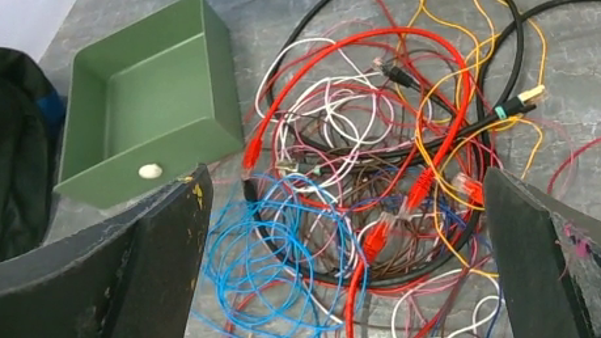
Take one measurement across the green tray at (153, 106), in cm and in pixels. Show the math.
Actual size ≈ 19.9 cm
Edge pixels: (64, 140), (232, 64)
Size in the image = √((232 − 64)² + (140 − 64)²) = 184 px
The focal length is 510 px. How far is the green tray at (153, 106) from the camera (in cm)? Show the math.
Distance from the camera = focal length × actual size ÷ size in the image = 510 × 19.9 ÷ 184 = 55.2 cm
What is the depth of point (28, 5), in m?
0.802
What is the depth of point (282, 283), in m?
0.442
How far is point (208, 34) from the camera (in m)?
0.561
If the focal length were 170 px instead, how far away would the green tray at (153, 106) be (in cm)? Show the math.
Distance from the camera = focal length × actual size ÷ size in the image = 170 × 19.9 ÷ 184 = 18.4 cm
